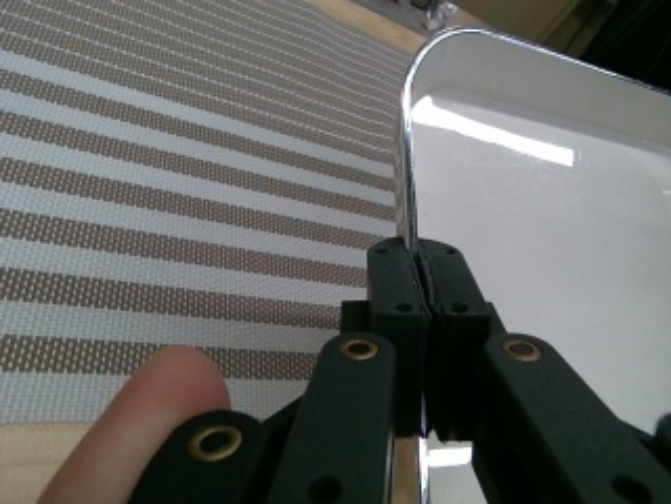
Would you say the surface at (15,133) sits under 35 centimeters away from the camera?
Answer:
yes
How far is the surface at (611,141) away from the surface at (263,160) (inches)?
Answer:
Approximately 6.4 inches.
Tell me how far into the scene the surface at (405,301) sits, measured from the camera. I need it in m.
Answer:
Looks like 0.079 meters.
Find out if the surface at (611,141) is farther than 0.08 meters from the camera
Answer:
yes
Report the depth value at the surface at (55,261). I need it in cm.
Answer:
16.5 centimeters.
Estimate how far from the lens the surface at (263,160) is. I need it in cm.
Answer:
I'd say 23.7 centimeters.
